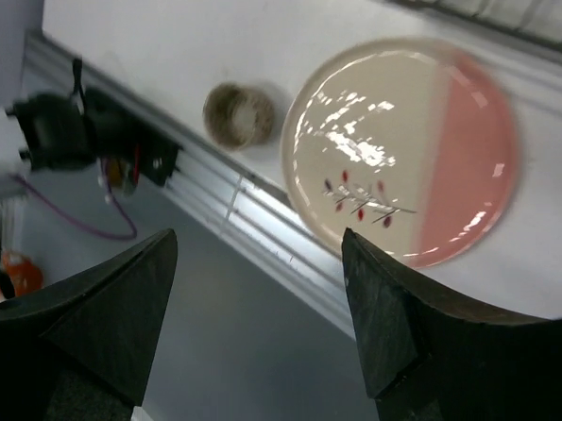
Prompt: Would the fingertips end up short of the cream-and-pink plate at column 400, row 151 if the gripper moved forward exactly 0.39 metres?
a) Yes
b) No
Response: b

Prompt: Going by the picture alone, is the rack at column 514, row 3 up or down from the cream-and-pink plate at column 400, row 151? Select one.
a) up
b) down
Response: a

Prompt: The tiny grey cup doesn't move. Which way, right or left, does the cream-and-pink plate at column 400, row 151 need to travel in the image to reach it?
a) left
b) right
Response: a

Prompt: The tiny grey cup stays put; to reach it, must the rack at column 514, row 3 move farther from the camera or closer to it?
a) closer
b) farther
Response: b

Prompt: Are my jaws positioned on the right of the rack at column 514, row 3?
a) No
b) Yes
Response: a

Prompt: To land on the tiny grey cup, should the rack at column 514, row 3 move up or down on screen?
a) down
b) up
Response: a

